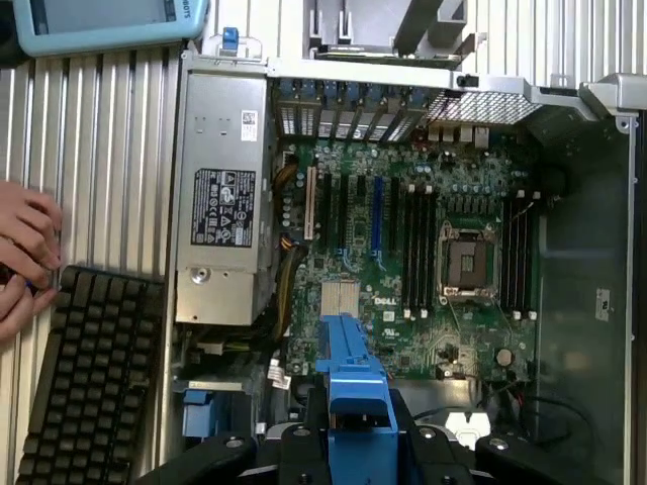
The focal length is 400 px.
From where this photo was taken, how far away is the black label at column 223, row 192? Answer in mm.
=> ~334 millimeters.
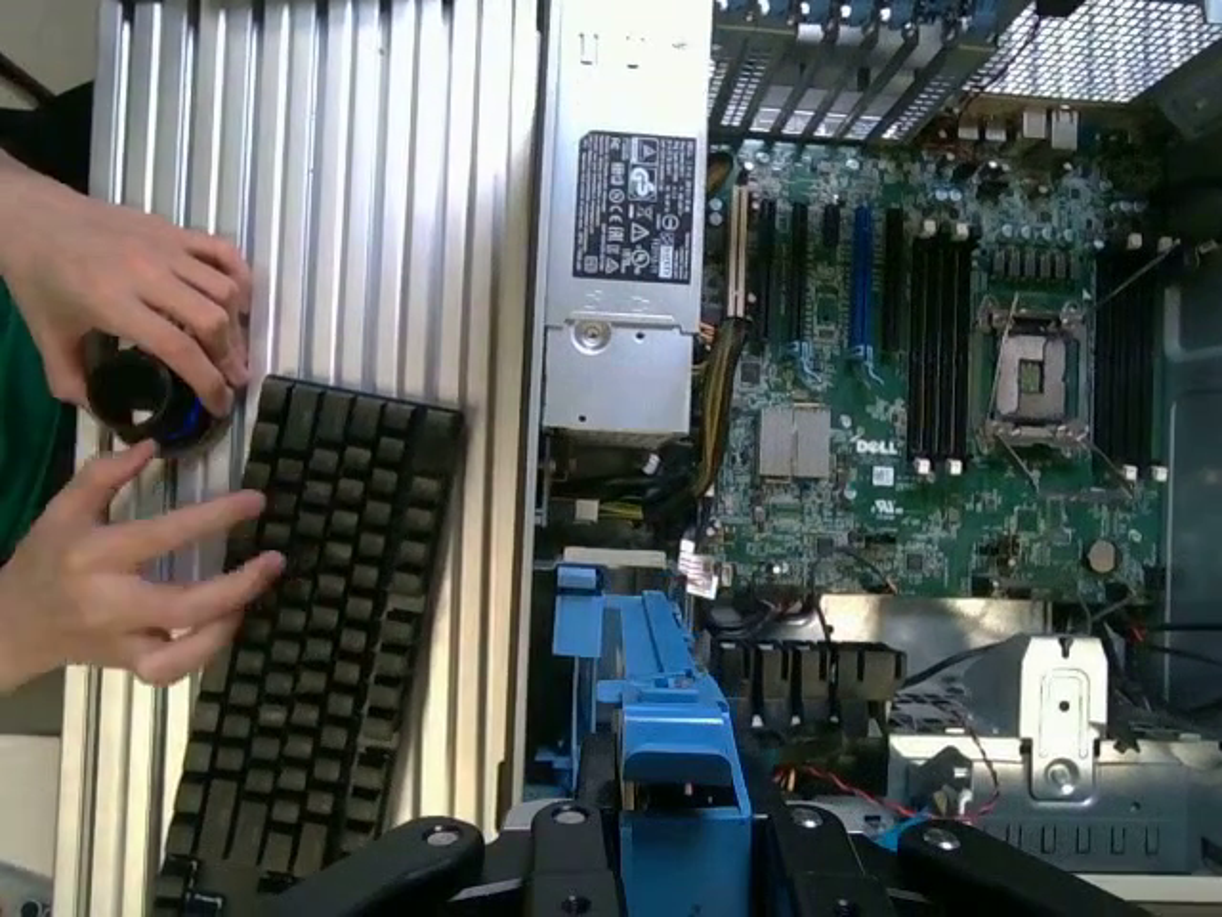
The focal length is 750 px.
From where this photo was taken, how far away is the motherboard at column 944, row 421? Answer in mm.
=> ~479 millimeters.
